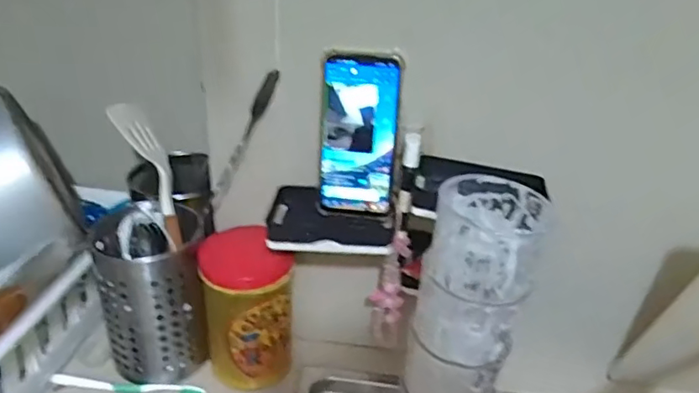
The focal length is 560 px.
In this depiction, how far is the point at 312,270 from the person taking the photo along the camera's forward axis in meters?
0.729

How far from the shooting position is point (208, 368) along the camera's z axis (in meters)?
0.668

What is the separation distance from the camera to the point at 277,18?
0.537 m

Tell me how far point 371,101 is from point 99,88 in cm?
57.4

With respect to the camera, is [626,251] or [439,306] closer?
[439,306]

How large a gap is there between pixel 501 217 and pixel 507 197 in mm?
16

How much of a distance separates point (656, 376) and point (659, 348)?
51mm

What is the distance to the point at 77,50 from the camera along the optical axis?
0.877 m

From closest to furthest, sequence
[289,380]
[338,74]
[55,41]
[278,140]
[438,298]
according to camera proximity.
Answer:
[438,298], [338,74], [278,140], [289,380], [55,41]

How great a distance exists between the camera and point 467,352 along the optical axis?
0.399 m

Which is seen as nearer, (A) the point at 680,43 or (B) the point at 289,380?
(A) the point at 680,43

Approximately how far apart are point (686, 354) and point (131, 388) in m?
0.594

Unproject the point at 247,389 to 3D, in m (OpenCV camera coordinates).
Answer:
(-0.118, 0.223, 0.654)

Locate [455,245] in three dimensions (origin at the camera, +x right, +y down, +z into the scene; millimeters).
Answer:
(80, 37, 424)

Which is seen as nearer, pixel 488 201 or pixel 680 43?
pixel 488 201

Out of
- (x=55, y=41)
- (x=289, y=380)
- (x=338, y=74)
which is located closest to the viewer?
(x=338, y=74)

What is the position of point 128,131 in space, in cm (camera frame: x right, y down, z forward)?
(-24.0, -7.1, 61.4)

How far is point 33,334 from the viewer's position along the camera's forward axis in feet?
2.037

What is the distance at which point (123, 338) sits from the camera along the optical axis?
0.614 meters

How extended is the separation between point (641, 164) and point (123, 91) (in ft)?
2.570

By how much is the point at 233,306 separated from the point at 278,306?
49 millimetres

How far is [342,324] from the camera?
72.9 cm

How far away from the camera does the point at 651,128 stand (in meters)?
0.608
